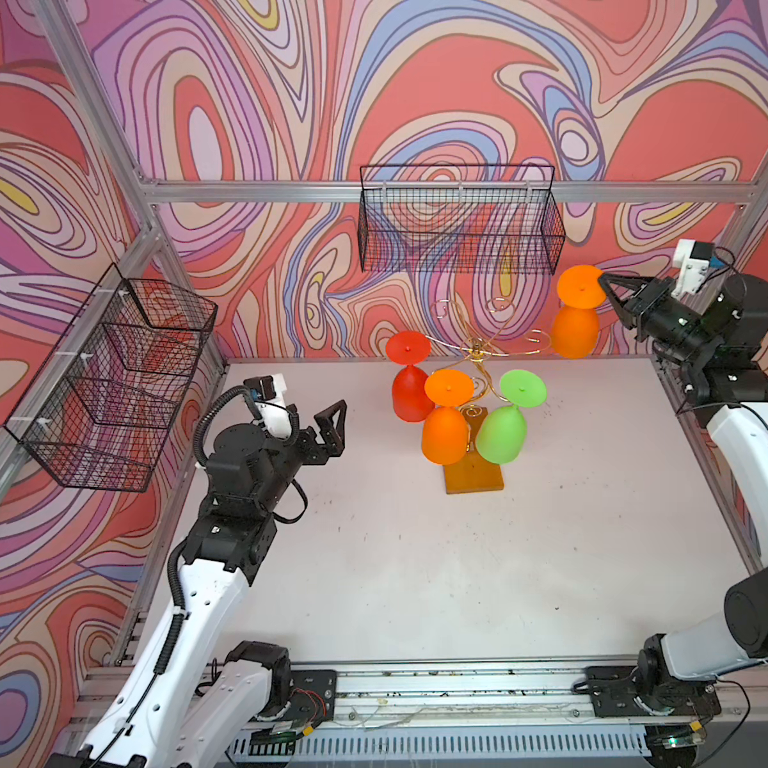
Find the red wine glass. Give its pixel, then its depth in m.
(411, 348), 0.786 m
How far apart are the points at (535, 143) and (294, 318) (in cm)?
67.6
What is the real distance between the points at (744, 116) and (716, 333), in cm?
56.6
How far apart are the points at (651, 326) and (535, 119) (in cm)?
48.5
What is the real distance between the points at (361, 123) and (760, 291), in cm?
71.1
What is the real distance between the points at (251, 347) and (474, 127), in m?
0.763
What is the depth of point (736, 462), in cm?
48.3
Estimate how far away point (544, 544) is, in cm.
91.6
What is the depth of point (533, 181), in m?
0.934
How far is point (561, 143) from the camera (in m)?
0.898
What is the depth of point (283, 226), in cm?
100.4
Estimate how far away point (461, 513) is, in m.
0.965
